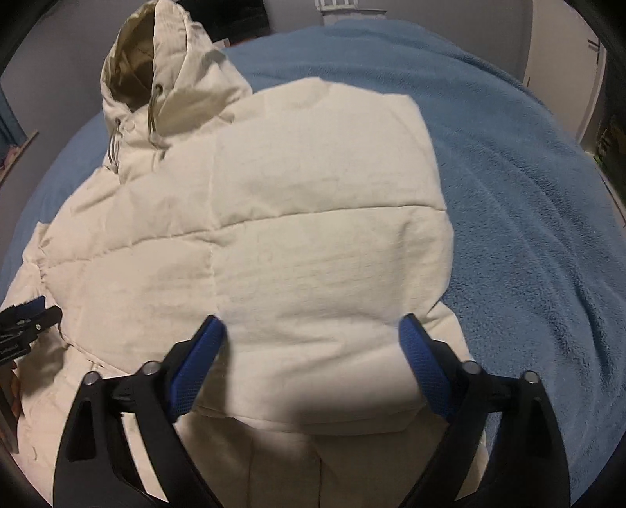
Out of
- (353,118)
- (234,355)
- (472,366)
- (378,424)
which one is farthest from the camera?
(353,118)

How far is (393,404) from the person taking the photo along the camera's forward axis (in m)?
0.09

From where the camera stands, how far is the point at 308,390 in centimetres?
9.5

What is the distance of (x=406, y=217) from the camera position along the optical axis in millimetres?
110

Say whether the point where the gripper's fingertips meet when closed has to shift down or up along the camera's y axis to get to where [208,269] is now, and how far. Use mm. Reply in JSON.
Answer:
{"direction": "up", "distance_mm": 28}

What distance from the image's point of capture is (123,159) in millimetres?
212

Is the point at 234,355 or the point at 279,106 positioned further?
the point at 279,106

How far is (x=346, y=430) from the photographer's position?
90 millimetres

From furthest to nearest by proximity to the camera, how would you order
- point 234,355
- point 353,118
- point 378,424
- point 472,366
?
point 353,118
point 234,355
point 378,424
point 472,366

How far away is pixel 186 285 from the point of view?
0.12 metres

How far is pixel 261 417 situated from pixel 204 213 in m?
0.12

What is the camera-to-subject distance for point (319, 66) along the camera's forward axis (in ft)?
0.86

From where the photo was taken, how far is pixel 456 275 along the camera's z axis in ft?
0.39

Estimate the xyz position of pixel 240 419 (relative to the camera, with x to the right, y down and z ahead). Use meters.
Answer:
(-0.035, 0.082, 0.096)

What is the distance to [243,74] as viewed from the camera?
12.36 inches

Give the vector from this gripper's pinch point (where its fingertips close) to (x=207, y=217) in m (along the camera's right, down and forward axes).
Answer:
(-0.063, -0.058, 0.002)

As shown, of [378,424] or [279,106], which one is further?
[279,106]

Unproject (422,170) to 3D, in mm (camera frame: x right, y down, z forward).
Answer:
(67, -51, 128)

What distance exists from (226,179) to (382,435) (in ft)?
0.55

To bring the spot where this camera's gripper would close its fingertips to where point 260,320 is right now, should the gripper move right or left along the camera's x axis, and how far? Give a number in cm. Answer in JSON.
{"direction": "left", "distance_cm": 2.6}

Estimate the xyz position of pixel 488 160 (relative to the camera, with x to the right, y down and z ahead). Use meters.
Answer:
(0.143, -0.076, 0.144)

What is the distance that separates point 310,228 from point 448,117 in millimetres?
181

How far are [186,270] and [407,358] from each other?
124mm

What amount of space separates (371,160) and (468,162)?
3.53 inches

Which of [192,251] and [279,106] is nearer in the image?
[192,251]

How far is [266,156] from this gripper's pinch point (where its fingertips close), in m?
0.10

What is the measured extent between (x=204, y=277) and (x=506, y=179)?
22.3cm
